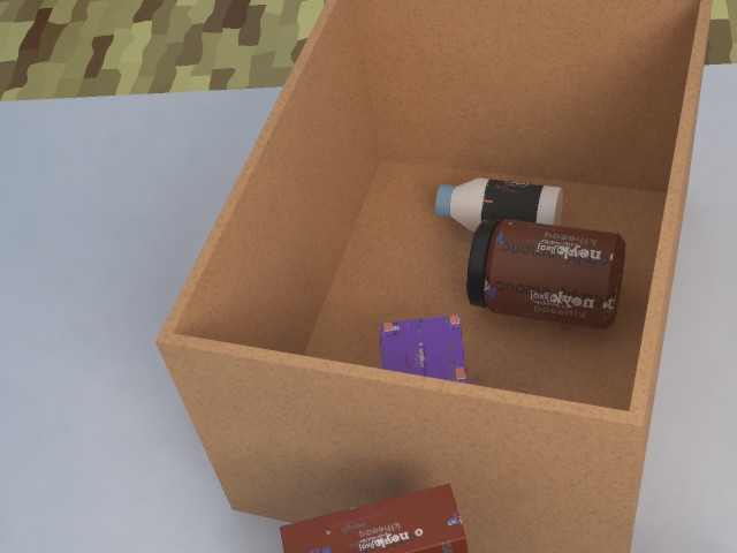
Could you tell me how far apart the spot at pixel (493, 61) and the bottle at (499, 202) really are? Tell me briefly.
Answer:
Estimated: 12.1 centimetres.
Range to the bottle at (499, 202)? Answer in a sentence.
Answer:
The depth is 96.5 centimetres.
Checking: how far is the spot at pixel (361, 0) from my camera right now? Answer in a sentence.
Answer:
It's roughly 94.0 centimetres from the lens.
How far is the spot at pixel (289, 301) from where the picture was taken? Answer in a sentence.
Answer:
I'd estimate 89.0 centimetres.
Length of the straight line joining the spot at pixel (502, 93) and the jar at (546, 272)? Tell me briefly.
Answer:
Somewhere around 18.7 centimetres.
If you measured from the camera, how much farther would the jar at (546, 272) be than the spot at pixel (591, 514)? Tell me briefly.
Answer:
17.6 centimetres.
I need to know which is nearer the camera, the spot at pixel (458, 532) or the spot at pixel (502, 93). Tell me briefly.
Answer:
The spot at pixel (458, 532).
